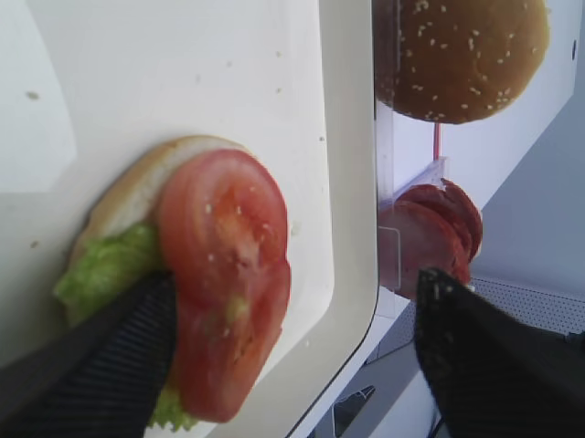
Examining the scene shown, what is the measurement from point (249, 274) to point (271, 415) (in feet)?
0.29

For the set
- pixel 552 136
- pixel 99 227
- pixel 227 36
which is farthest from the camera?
pixel 552 136

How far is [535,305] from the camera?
59.68 inches

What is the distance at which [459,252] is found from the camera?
0.26 metres

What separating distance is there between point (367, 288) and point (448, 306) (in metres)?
0.16

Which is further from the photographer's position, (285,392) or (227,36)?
(285,392)

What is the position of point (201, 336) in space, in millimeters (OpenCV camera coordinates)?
(-27, 40, 130)

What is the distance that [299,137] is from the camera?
21.6 centimetres

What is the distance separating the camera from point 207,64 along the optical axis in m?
0.16

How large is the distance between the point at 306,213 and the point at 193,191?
4.23 inches

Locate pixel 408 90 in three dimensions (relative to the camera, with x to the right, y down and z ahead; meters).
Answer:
(0.060, -0.056, 0.234)

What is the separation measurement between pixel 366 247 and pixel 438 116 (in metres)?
0.08

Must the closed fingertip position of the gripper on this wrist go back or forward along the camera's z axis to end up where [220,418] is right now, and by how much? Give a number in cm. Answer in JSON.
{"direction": "forward", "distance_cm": 2.2}

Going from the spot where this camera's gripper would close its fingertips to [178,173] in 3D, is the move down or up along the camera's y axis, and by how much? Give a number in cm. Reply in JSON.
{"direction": "up", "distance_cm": 3.5}

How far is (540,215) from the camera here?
1.46 metres

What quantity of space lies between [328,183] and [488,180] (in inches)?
16.59

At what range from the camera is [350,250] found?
0.26 m

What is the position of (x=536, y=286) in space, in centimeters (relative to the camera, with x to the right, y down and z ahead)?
(81.7, 30.1, 152.3)

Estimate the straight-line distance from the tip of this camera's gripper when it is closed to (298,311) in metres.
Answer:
0.12

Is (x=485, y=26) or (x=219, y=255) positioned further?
(x=485, y=26)

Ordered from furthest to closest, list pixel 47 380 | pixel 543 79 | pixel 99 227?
1. pixel 543 79
2. pixel 99 227
3. pixel 47 380

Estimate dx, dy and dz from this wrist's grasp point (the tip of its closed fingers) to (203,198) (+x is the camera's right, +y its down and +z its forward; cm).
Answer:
(-2.7, -2.8, 0.9)

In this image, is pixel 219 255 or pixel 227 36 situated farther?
pixel 227 36

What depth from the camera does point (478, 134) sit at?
0.52 meters

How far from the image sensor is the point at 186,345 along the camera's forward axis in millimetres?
129

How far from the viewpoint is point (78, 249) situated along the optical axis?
0.12 meters

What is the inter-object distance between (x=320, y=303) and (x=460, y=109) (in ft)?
0.42
